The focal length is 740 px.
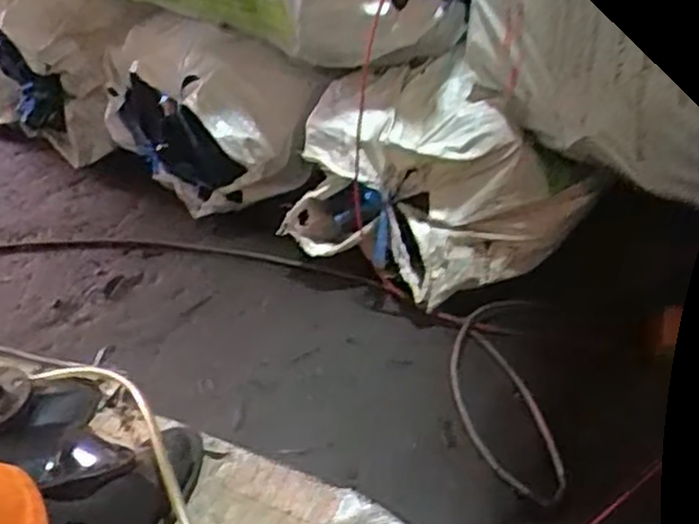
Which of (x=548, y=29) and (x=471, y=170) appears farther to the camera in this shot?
(x=471, y=170)

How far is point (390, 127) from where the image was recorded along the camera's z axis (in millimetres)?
944

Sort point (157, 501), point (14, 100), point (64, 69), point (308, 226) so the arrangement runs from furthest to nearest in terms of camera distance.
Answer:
1. point (14, 100)
2. point (64, 69)
3. point (308, 226)
4. point (157, 501)

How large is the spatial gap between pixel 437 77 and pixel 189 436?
1.854 feet

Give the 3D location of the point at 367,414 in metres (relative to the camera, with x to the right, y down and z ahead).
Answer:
(0.022, 0.184, 0.895)

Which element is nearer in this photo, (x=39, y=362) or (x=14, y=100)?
(x=39, y=362)

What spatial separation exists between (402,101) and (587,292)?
0.364 metres

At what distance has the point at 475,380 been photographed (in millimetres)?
986

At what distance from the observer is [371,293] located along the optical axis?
108.0 cm

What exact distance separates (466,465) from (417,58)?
55.1cm

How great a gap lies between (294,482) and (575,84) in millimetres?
529

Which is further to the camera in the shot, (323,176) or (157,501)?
(323,176)

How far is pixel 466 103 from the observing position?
3.115ft

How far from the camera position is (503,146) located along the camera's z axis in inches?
36.34

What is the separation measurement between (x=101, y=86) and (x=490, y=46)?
73.4 centimetres

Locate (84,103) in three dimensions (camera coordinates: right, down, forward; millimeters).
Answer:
(-488, -292, 1367)

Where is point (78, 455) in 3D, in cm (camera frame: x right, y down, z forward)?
(-31.2, 22.3, 85.5)

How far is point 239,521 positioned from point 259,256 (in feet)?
1.584

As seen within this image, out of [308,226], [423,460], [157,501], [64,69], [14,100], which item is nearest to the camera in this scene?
[157,501]

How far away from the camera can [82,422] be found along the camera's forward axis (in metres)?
0.883

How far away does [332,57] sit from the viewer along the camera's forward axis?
104.0cm

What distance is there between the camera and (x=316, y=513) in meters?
0.773

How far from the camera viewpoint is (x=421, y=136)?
94.5cm
